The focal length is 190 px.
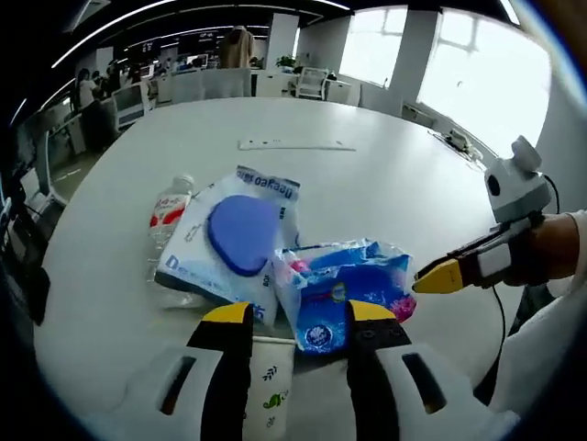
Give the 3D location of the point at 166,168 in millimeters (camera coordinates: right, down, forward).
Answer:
(-260, -97, 306)

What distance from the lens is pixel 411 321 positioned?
17.6 centimetres

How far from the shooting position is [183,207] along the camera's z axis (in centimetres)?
17.6

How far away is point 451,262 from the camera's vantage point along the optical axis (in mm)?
132

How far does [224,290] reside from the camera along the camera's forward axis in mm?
131

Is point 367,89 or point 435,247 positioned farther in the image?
point 367,89

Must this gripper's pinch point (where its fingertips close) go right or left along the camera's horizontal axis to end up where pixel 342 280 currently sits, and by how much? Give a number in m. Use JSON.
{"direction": "right", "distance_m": 0.040}

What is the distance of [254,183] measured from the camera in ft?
0.888

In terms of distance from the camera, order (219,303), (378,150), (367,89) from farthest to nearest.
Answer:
(367,89)
(378,150)
(219,303)

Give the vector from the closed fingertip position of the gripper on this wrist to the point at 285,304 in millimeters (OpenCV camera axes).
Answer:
(-8, 18, 19)

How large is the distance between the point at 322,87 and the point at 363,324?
3.494m

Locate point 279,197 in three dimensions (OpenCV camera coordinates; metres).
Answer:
(-0.028, -0.029, 0.271)

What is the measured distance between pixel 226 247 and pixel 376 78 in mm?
3738

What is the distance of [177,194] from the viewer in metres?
0.204

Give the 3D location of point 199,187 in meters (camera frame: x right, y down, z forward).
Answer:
(-0.160, -0.049, 0.281)

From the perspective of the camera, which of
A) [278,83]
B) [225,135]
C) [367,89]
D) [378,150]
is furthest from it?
[278,83]

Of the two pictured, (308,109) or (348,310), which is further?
(308,109)

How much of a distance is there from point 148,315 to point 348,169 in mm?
413

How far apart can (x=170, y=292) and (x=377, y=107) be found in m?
1.580

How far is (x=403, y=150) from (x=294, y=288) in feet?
2.059

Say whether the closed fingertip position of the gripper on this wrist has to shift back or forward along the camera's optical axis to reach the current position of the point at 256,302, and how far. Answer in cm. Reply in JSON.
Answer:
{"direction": "forward", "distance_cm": 2.6}

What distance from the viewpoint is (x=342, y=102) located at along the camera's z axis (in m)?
2.957

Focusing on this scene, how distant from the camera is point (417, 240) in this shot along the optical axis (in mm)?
272

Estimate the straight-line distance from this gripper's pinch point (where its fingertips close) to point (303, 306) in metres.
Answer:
0.027

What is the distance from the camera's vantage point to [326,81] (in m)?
2.654

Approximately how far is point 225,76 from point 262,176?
2.939 feet

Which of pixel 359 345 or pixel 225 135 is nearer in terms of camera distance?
pixel 359 345
